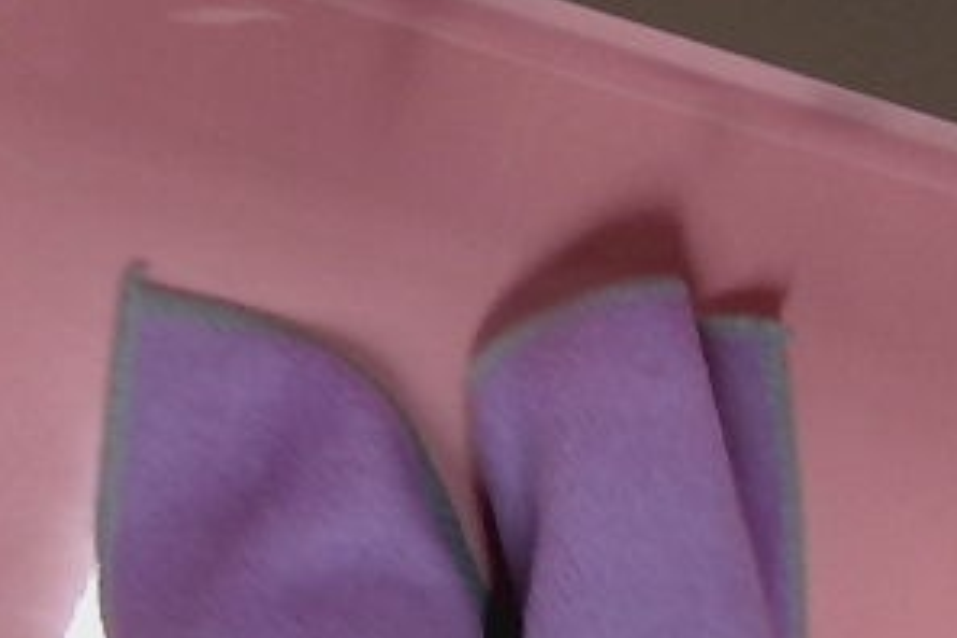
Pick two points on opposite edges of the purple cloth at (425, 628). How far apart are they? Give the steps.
Real size ≈ 15.6 cm
Opposite edges: (107, 628), (797, 628)
Size in pixels = 797 − 107 = 690 px
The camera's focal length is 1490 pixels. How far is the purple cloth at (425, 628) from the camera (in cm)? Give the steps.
Distance = focal length × real size ÷ size in pixels = 1490 × 15.6 ÷ 690 = 33.7 cm
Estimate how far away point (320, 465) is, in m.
0.31
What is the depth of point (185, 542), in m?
0.32
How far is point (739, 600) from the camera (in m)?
0.30
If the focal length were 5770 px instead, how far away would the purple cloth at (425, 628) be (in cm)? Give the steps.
Distance = focal length × real size ÷ size in pixels = 5770 × 15.6 ÷ 690 = 130.5 cm
